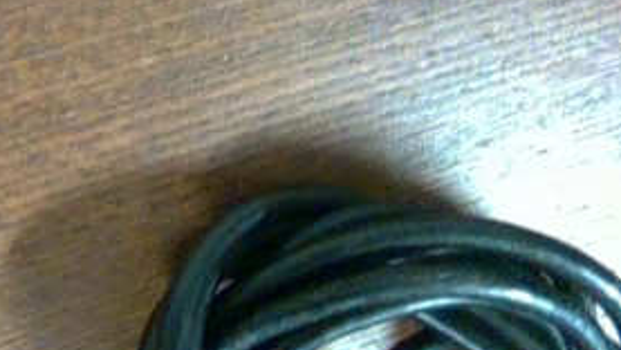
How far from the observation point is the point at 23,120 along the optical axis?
11.3cm

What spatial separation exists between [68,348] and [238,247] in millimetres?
38

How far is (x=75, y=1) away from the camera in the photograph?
0.367 ft

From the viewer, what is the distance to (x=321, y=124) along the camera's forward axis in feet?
0.440

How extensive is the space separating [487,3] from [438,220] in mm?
40

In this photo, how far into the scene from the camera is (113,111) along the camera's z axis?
119 mm

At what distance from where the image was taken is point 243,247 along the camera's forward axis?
125 mm

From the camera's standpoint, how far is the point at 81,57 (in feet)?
0.375

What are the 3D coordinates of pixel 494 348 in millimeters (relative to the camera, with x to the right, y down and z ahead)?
(32, 31, 135)

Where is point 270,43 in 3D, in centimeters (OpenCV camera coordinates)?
(-0.7, -2.2, 12.6)

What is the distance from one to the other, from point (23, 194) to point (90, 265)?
18 mm

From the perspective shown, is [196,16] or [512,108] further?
[512,108]

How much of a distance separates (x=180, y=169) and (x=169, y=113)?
0.40 inches

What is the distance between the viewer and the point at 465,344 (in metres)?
0.134

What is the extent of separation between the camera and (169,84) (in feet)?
0.398

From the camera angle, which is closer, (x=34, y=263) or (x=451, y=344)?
(x=34, y=263)

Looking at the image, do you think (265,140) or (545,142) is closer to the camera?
(265,140)

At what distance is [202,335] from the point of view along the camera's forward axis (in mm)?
118

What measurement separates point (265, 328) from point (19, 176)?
0.049m

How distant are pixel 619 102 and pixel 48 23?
0.111 m

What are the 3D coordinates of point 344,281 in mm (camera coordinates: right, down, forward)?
(5, 18, 124)
